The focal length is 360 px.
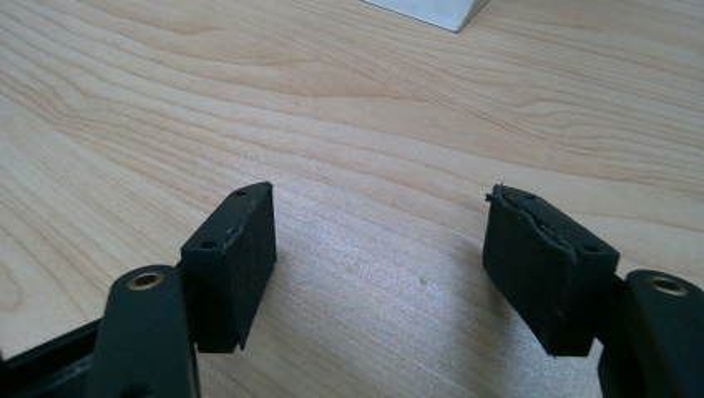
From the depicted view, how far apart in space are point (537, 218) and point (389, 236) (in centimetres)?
4.5

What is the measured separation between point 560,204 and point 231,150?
11.3 cm

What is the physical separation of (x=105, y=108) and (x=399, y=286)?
13.1 centimetres

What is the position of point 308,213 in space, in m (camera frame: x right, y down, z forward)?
(-0.014, 0.005, 0.114)

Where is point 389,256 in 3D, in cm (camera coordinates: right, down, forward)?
(1.1, 1.7, 10.6)

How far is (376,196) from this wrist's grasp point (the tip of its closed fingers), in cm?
0.9

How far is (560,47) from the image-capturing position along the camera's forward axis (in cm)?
16.8

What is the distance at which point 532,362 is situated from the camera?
0.089 m

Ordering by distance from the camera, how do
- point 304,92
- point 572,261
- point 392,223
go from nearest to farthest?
point 572,261, point 392,223, point 304,92

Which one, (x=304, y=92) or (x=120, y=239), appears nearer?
(x=120, y=239)

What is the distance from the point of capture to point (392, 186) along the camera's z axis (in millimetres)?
120

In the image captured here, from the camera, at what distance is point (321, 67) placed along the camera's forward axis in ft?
0.516

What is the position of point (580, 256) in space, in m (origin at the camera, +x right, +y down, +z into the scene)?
(0.040, 0.010, 0.062)

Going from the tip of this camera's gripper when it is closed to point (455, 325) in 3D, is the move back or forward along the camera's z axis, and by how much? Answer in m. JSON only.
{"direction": "back", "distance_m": 0.018}

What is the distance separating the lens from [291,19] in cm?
17.9

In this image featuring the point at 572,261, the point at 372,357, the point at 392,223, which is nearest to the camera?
the point at 572,261

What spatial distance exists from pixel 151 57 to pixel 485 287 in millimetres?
165

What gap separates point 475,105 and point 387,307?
91mm

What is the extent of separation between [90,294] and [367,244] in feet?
0.255

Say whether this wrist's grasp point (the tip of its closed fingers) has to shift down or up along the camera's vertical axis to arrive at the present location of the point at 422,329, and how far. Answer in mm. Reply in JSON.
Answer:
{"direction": "down", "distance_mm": 27}

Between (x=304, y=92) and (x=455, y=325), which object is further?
(x=304, y=92)

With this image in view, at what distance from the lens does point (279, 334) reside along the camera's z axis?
93 mm

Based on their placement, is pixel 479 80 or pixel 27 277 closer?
pixel 27 277

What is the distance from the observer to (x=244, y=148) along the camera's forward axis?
0.423 feet

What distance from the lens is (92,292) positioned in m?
0.098

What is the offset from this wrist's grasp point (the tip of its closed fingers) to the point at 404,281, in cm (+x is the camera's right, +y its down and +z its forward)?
(0.6, 1.7, -1.1)

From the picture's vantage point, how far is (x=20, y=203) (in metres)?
0.115
